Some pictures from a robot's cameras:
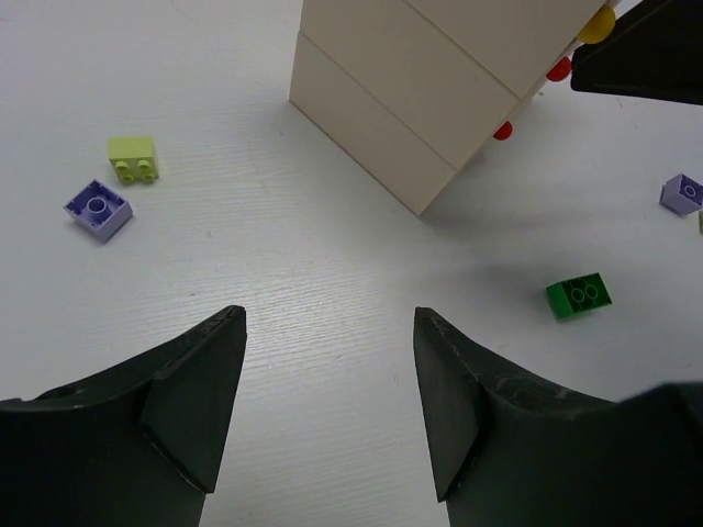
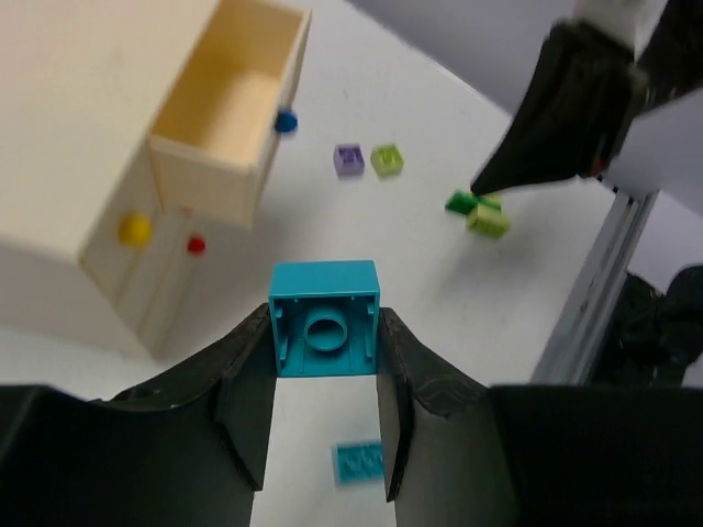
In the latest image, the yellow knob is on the left.
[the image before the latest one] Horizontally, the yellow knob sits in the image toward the right.
